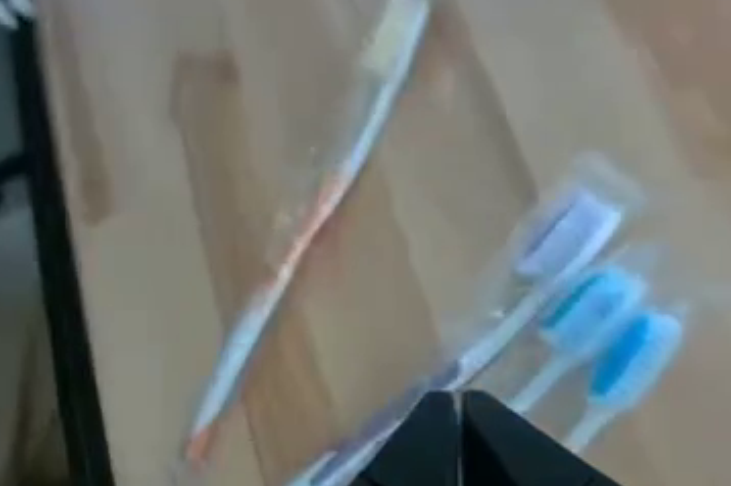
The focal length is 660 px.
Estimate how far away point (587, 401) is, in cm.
19.2
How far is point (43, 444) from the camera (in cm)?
26.6
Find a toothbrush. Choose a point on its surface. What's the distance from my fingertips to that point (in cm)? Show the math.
Where the fingertips would meet: pixel (468, 424), depth ≈ 10.9 cm
Toothbrush: pixel (597, 309), depth ≈ 19.6 cm
Ahead = object depth − fingertip depth = 19.6 − 10.9 = 8.7 cm
Right of the fingertips ≈ 4.7 cm
Down from the fingertips ≈ -1.9 cm
Distance = √(ahead² + right² + down²) = √(8.7² + 4.7² + (-1.9)²) = 10.1 cm
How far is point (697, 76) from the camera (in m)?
0.20
